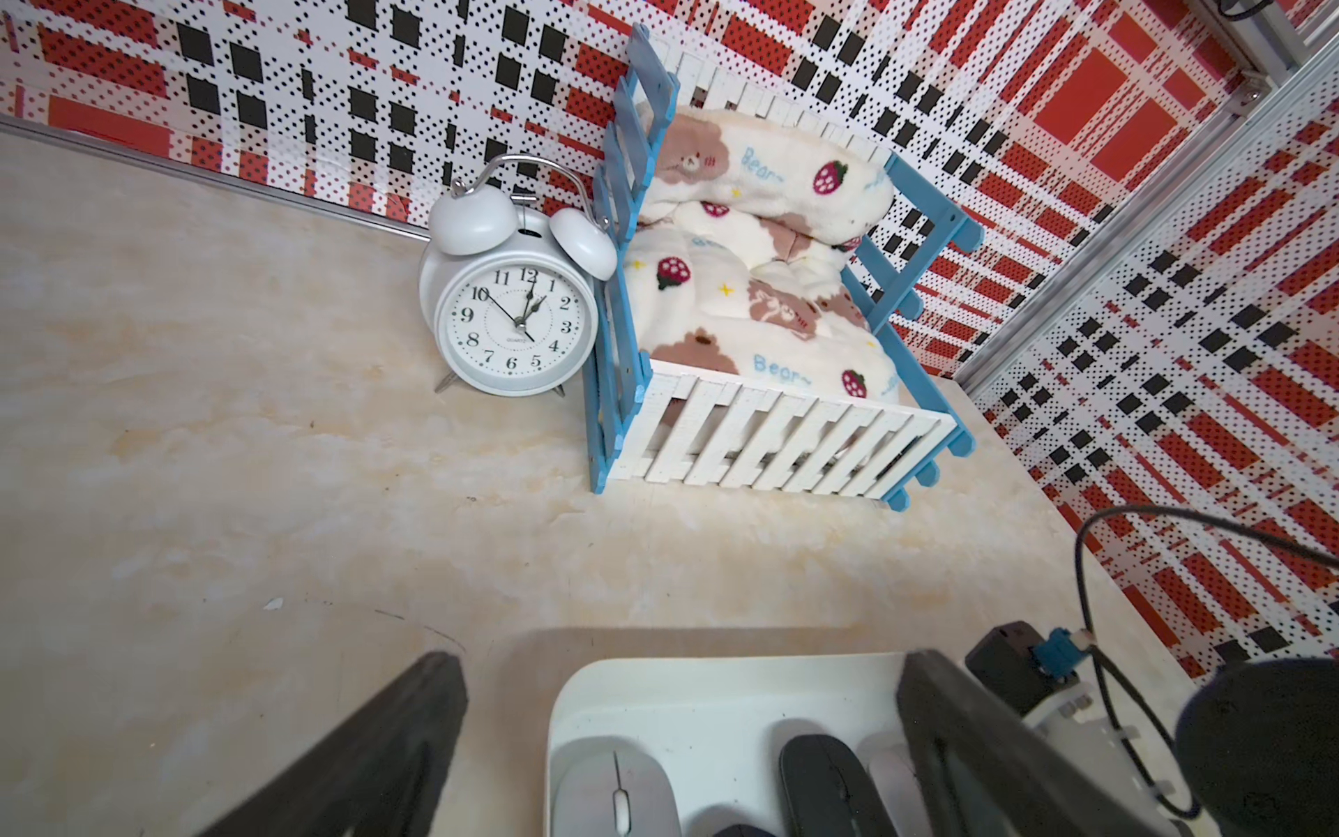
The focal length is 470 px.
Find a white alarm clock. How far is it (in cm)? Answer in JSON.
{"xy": [509, 266], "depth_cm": 28.8}
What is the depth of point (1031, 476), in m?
0.65
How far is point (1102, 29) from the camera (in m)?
0.47
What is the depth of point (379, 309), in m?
0.36
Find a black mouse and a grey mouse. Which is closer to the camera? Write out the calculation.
Black mouse: pixel (830, 792), depth ~ 24.3 cm
Grey mouse: pixel (616, 794), depth ~ 20.9 cm
Comparison: 20.9 < 24.3
Closer: grey mouse
